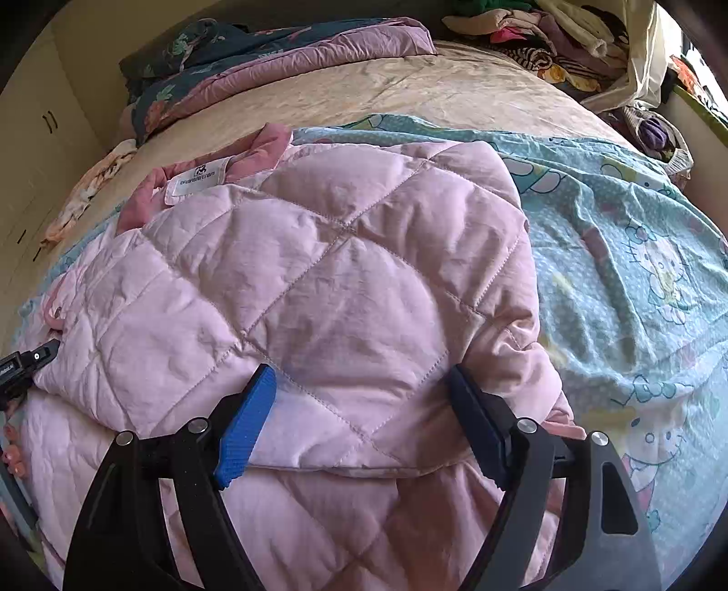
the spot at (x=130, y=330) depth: 112 mm.
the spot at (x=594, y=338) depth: 123 mm.
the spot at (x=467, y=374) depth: 91 mm.
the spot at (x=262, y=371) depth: 97 mm.
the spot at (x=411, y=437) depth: 90 mm.
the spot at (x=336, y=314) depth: 107 mm.
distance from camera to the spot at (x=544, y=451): 54 mm.
